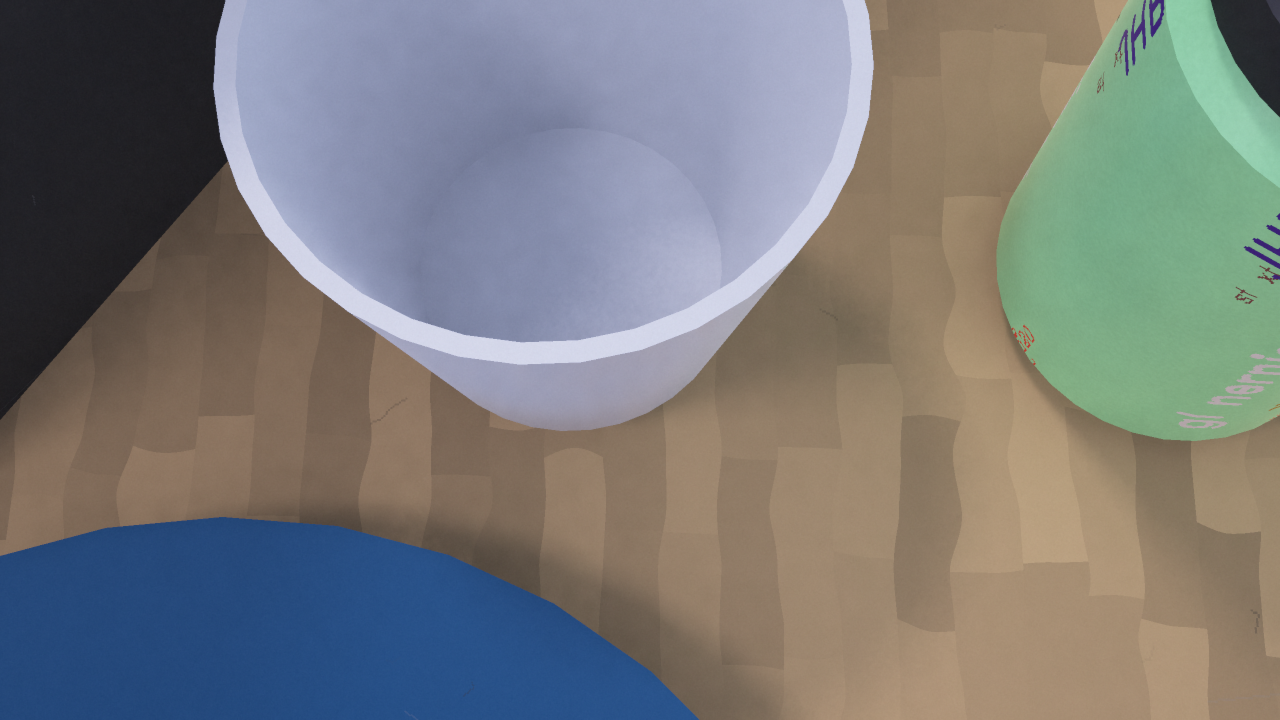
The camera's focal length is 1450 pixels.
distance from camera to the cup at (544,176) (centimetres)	28.1
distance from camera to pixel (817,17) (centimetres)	21.2
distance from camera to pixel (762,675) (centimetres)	25.6
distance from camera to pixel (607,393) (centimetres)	22.2
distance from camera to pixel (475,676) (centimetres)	23.9
